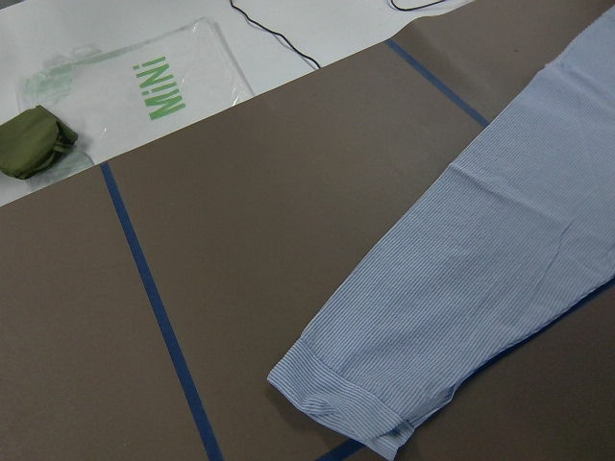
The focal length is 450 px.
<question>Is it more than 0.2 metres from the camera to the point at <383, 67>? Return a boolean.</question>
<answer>True</answer>
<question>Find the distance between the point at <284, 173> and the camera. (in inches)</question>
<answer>19.3 inches</answer>
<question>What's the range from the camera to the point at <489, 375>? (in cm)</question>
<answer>35.9 centimetres</answer>
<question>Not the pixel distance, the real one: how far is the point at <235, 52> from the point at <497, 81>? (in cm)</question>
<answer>45.2 centimetres</answer>
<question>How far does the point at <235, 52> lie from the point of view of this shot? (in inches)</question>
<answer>30.9 inches</answer>
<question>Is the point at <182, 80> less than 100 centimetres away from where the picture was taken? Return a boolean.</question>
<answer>True</answer>
